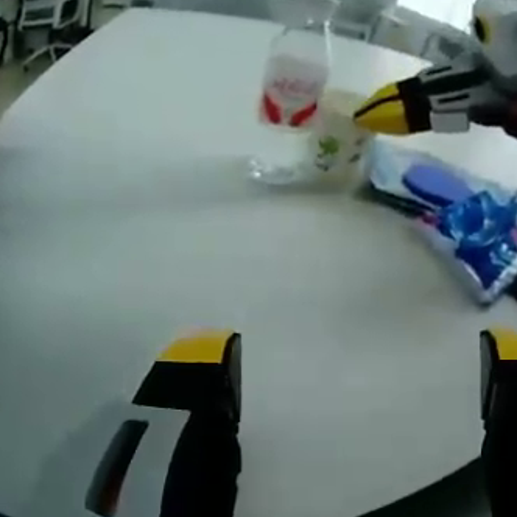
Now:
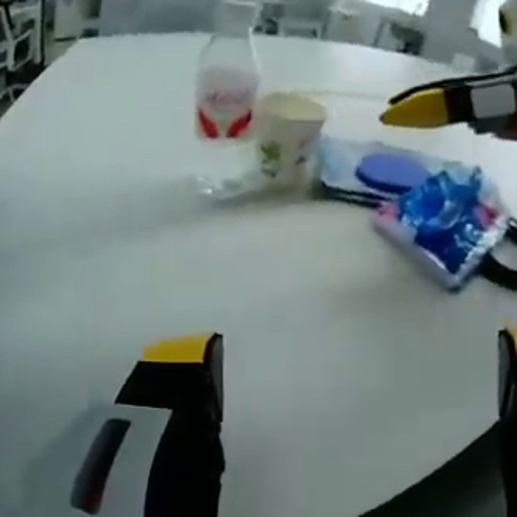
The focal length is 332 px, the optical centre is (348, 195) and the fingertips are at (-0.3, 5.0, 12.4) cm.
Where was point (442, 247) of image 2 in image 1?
[480, 262]
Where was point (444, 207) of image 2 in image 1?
[484, 225]
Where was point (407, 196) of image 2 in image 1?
[449, 210]
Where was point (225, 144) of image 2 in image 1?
[284, 131]
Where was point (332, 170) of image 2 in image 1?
[381, 173]
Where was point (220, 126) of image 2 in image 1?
[284, 113]
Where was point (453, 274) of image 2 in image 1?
[486, 290]
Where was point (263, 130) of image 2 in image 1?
[324, 123]
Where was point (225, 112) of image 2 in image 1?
[293, 100]
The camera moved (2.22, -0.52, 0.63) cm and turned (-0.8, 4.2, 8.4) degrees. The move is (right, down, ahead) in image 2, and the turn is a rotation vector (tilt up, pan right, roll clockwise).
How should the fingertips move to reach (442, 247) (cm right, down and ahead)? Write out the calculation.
Match in image 1: (480, 262)
Lens distortion: too large to triangulate
Estimated depth ~ 28.6 cm
Right of the camera ~ 8.4 cm
Down from the camera ~ 4.6 cm
From the fingertips = (right, down, depth) - fingertips = (8.4, 4.6, 28.6) - (-0.3, 5.0, 12.4) = (8.7, -0.4, 16.2) cm
If I closed now, would that point be between the fingertips? no
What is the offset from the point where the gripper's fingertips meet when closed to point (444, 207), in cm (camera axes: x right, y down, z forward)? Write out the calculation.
Match in image 1: (484, 225)
Lens distortion: too large to triangulate
Estimated depth ~ 32.3 cm
Right of the camera ~ 9.6 cm
Down from the camera ~ 1.2 cm
From the fingertips = (right, down, depth) - fingertips = (9.6, 1.2, 32.3) - (-0.3, 5.0, 12.4) = (9.9, -3.8, 19.9) cm
If I closed now, would that point be between the fingertips? no
